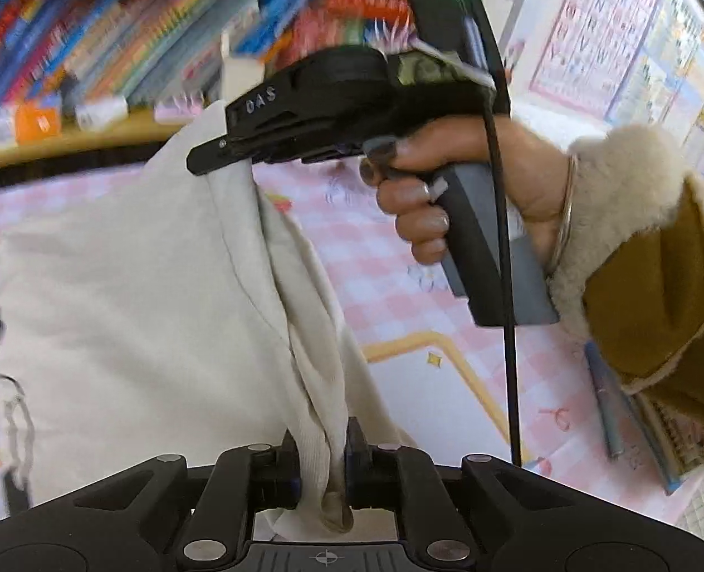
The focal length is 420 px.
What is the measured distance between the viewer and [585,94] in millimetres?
1199

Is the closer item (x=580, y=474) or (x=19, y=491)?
(x=19, y=491)

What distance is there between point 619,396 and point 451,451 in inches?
9.20

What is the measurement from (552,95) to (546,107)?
0.197 ft

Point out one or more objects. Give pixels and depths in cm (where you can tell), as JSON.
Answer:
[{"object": "cream garment", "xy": [132, 307]}, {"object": "pink checked tablecloth", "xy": [383, 290], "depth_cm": 37.7}]

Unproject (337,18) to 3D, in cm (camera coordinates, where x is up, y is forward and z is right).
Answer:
(38.7, 51.0, -1.4)

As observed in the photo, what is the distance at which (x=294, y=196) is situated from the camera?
451 millimetres

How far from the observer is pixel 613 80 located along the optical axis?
1200 millimetres

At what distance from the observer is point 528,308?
0.180 metres

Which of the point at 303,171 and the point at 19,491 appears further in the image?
the point at 303,171

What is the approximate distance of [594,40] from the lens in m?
1.029

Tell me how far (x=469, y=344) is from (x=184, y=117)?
423 millimetres

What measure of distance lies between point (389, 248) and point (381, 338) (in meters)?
0.122

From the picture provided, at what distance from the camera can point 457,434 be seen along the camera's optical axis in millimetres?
286

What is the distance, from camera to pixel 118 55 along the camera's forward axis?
406 millimetres

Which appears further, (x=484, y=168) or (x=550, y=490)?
(x=484, y=168)

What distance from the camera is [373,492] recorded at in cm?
9.3

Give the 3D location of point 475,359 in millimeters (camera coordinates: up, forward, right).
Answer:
(-62, 346, 108)
